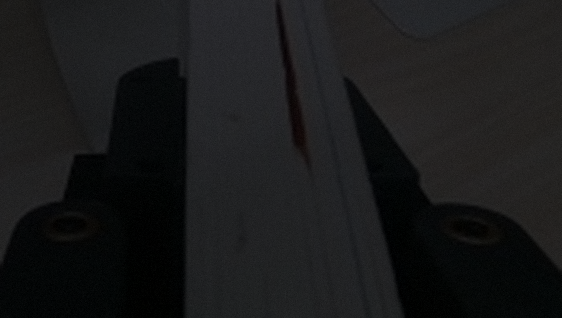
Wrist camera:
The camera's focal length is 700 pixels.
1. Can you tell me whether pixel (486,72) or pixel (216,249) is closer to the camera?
pixel (216,249)
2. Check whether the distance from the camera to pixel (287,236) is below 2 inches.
No.
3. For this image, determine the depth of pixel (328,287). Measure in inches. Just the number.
2.7
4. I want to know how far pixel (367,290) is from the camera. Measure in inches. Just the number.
2.7
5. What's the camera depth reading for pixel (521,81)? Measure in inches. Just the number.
12.1
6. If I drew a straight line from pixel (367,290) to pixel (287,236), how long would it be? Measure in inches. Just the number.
0.4
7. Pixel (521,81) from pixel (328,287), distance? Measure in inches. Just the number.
10.3
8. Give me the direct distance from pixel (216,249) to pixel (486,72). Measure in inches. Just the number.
10.2
